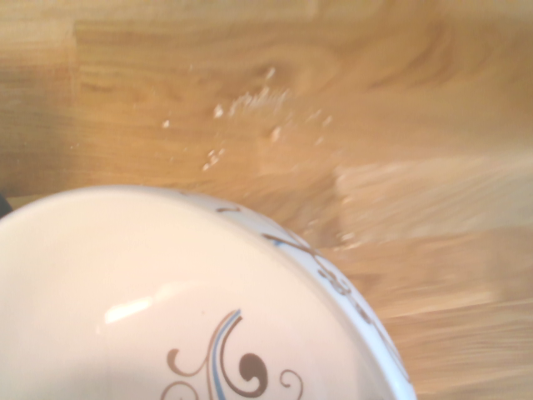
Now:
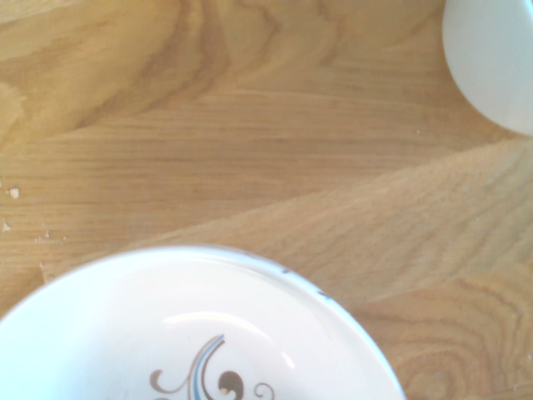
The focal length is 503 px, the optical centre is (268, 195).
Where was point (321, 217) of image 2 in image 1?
[502, 168]
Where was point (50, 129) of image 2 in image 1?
[355, 83]
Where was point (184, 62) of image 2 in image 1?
[439, 58]
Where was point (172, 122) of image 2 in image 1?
[427, 93]
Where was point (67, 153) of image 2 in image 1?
[363, 100]
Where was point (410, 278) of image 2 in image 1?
out of view
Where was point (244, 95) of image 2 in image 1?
[469, 85]
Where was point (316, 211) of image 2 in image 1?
[500, 164]
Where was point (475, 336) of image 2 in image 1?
out of view
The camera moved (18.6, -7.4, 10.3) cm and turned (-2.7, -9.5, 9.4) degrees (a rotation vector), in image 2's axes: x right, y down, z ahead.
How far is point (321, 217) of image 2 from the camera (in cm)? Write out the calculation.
Match in image 1: (502, 168)
Lens distortion: small
Without the rotation = (502, 168) rotated by (2.7, 9.5, -9.4) degrees = (604, 91)
Shift in x = 604 - 321 = 283 px
Pixels from centre = 604 - 268 = 336 px
Depth = (focal length · move right - pixels from centre · move ahead) / shift = (503 · 18.6 - 336 · 10.3) / 283 = (9355.8 - 3460.8) / 283 = 5895 / 283 = 20.8 cm
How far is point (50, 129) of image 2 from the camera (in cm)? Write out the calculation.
Match in image 1: (355, 83)
Lens distortion: small
Without the rotation = (355, 83) rotated by (2.7, 9.5, -9.4) degrees = (423, 32)
Shift in x = 423 - 50 = 373 px
Pixels from centre = 423 - 268 = 155 px
Depth = (focal length · move right - pixels from centre · move ahead) / shift = (503 · 18.6 - 155 · 10.3) / 373 = (9355.8 - 1596.5) / 373 = 7759.3 / 373 = 20.8 cm
